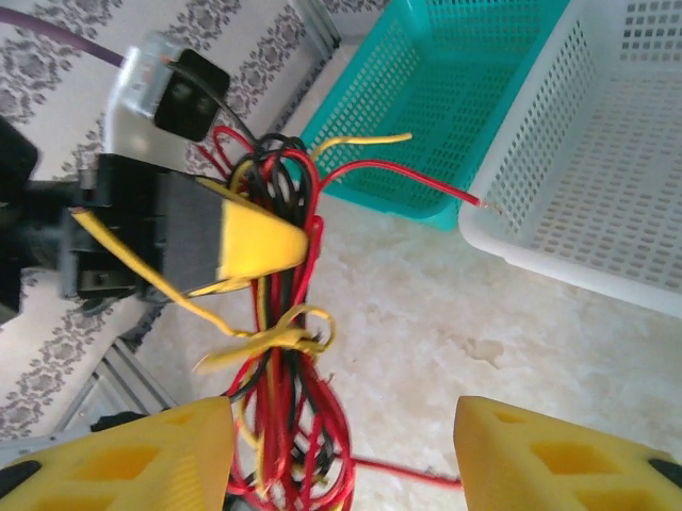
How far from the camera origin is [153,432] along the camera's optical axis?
0.238 ft

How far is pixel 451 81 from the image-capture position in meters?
0.633

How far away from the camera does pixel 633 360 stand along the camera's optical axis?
14.95 inches

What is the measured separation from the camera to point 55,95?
1.917ft

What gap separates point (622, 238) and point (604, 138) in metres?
0.130

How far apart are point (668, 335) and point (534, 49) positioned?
32.2 centimetres

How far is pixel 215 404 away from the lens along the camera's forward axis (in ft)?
0.276

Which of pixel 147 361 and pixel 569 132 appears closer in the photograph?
pixel 569 132

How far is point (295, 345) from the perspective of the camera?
17.7cm

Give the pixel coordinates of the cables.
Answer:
(282,362)

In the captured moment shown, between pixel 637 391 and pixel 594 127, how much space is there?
11.80 inches

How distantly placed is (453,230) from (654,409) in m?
0.271

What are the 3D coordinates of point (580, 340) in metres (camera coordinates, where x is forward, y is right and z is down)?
(0.408, 0.234, 0.079)

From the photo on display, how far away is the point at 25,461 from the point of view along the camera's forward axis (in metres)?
0.064

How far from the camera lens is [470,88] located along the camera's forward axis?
608mm

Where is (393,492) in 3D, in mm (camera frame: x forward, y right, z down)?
(429, 54, 240)

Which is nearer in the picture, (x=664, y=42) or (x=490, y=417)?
(x=490, y=417)

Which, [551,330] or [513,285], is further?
[513,285]
